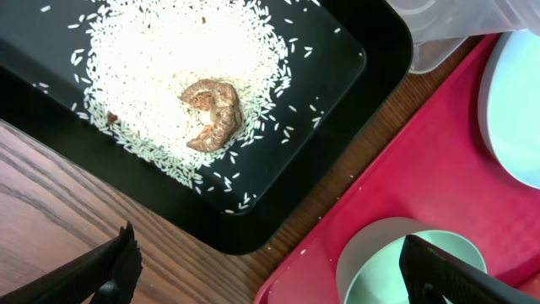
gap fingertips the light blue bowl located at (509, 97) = 26 cm
